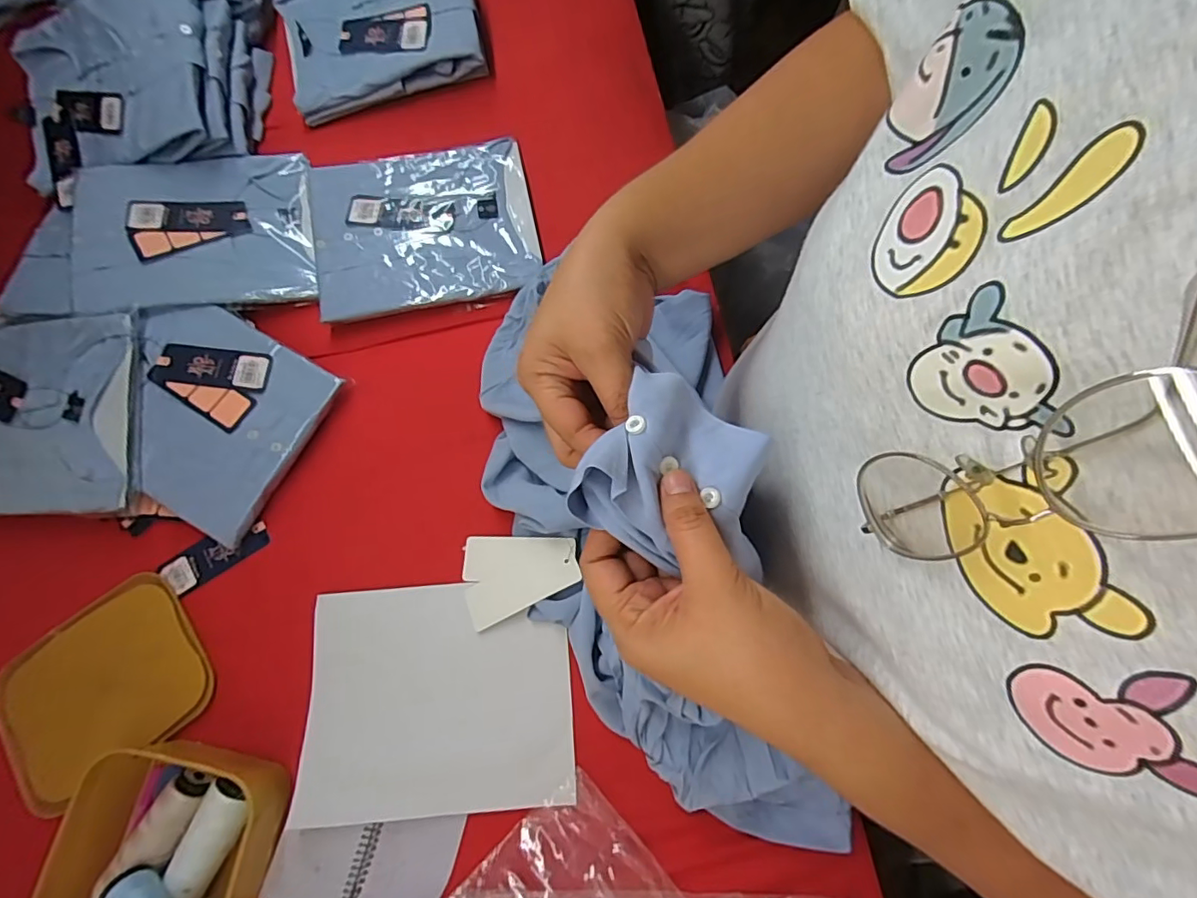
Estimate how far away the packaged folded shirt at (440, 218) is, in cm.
64.2
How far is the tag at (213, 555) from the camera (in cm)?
57.7
